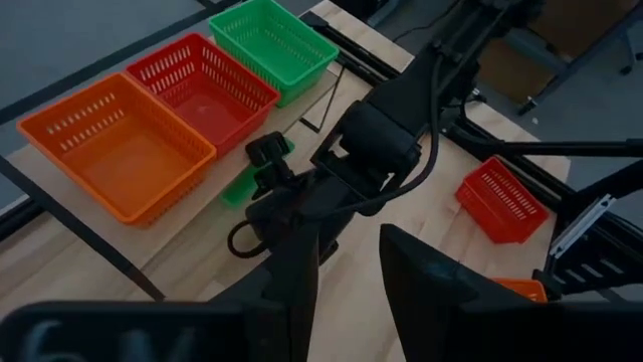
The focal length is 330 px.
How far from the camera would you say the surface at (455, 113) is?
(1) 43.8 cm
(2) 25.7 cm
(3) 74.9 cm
3

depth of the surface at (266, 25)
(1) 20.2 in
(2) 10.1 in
1

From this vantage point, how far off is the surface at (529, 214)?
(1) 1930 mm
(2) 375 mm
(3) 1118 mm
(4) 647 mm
4

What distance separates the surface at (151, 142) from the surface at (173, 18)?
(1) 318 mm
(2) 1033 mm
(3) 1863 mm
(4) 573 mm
3

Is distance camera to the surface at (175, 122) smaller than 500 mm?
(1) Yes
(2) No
1

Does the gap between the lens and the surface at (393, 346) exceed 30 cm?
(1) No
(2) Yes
2

